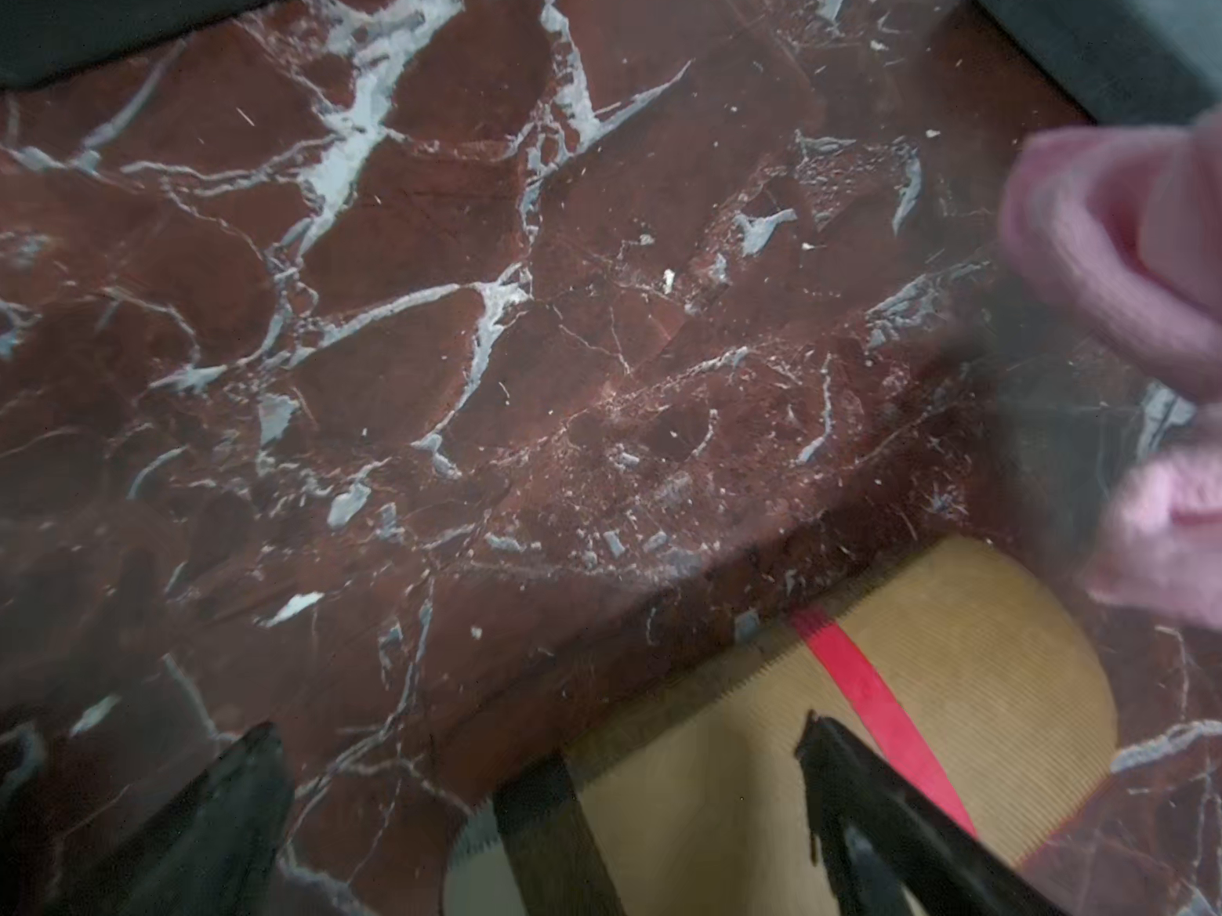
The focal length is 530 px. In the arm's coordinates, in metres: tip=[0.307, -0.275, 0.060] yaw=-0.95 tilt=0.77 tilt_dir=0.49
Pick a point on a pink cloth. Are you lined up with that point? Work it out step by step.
Pink cloth: pixel (1149, 222)
Spot straight below the gripper: (523, 699)
Gap right in the image ≈ 0.141 m
Gap up in the image ≈ 0.102 m
Image right, in the arm's axes = (cos(yaw), sin(yaw)) = (cos(-0.95), sin(-0.95)) = (0.582, -0.813)
Image up, in the arm's axes = (-sin(yaw), cos(yaw)) = (0.813, 0.582)
Move = gap right × image right + gap up × image up = 0.141 × (0.582, -0.813) + 0.102 × (0.813, 0.582) = (0.165, -0.055) m
New position = tip + move = (0.307, -0.275) + (0.165, -0.055) = (0.472, -0.330) m
Length of the move = √(0.165² + (-0.055)²) = 0.174 m
Lined up (within 0.02 m)? 0.174 ≥ 0.02, so no
